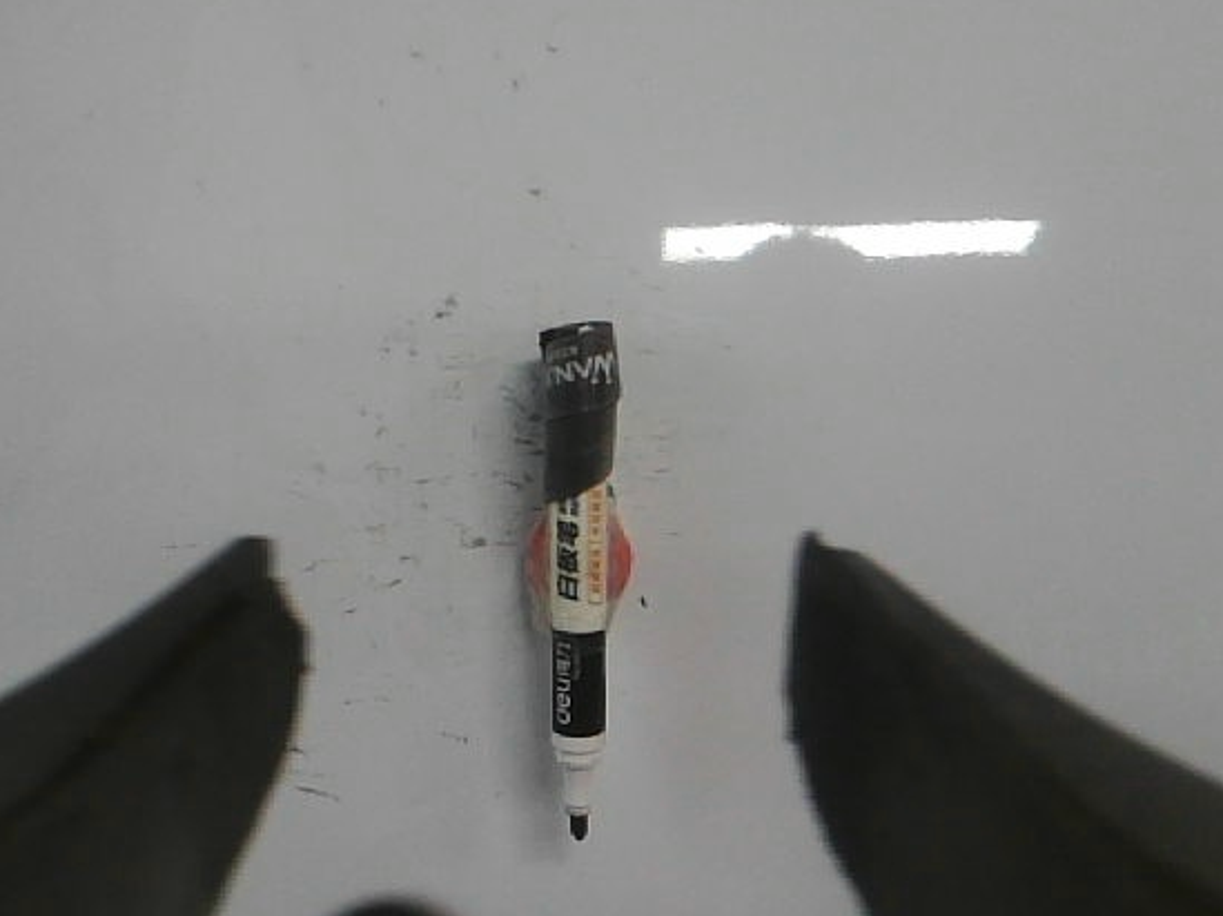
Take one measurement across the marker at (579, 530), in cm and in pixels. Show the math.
Real span ≈ 14.8 cm
Edge pixels: (579, 324), (579, 839)
Span in the image = 839 − 324 = 515 px
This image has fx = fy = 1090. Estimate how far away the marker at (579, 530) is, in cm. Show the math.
Depth = focal length × real span / span in the image = 1090 × 14.8 / 515 = 31.3 cm
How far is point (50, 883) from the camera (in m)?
0.071
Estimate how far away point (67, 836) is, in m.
0.073
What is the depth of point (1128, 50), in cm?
29.7
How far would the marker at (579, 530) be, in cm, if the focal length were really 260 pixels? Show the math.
Depth = focal length × real span / span in the image = 260 × 14.8 / 515 = 7.5 cm
